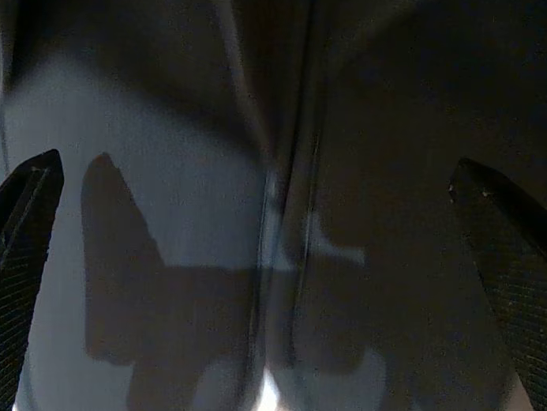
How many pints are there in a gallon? Eight pints
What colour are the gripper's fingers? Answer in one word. Black
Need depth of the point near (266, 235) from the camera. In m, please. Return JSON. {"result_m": 0.150}
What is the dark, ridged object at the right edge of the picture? It is one of the gripper's fingers.
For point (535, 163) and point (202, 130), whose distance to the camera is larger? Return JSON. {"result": "point (535, 163)"}
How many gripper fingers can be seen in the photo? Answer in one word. Two
